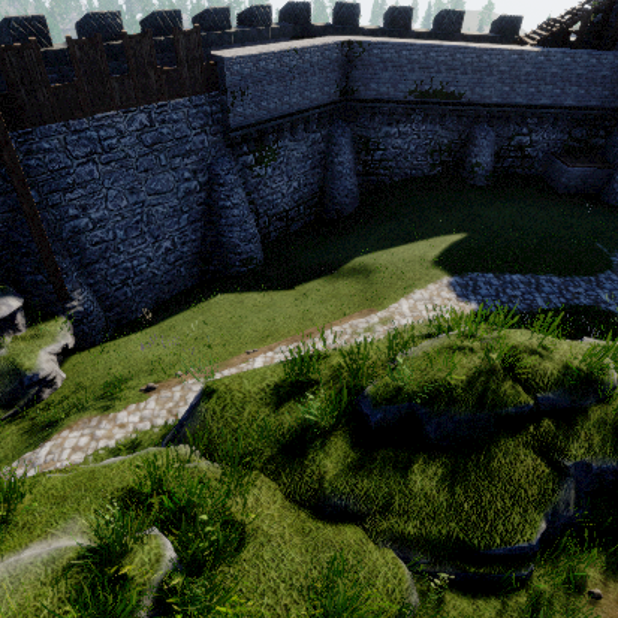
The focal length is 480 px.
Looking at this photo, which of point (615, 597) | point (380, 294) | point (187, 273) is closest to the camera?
point (615, 597)

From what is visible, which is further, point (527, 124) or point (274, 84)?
point (527, 124)

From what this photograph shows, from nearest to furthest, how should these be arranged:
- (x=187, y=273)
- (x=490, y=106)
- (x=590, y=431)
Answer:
(x=590, y=431), (x=187, y=273), (x=490, y=106)

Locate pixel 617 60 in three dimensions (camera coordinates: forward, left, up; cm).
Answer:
(2650, -1681, 1330)

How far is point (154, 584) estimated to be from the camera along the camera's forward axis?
4.88 meters

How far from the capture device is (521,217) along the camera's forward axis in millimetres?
25205

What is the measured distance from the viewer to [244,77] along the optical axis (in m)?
21.1

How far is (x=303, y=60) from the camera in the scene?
23268 mm

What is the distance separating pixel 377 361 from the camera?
8627 millimetres

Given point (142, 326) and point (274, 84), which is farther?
point (274, 84)

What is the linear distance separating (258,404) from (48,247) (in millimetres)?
11989

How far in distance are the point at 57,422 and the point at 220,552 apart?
10.3m

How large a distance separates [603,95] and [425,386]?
93.8 ft

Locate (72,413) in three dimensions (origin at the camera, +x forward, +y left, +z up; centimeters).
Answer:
(1422, 681, -313)

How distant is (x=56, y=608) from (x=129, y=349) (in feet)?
47.3

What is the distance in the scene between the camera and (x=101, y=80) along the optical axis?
17223 millimetres

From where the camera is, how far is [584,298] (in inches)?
734

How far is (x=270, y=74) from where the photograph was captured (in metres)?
22.1

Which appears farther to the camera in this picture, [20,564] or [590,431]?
[590,431]

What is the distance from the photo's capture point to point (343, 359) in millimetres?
8487

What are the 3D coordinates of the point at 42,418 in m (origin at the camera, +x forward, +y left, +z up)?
(13.81, 7.43, -3.16)

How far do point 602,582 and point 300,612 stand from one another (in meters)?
4.13

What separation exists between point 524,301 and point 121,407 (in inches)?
590
